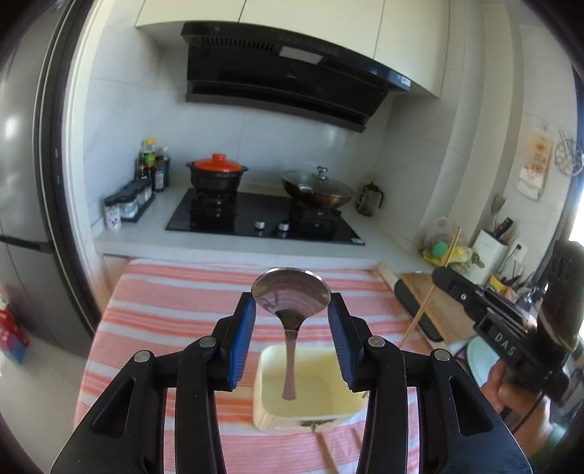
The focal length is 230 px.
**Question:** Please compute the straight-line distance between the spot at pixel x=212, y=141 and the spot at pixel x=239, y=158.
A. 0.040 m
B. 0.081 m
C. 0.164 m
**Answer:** C

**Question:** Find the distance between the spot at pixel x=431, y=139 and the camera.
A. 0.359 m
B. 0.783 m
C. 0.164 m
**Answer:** B

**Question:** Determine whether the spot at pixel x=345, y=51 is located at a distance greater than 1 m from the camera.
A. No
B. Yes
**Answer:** A

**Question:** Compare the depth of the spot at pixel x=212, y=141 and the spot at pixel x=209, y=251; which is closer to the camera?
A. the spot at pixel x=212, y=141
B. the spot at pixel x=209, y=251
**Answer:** B

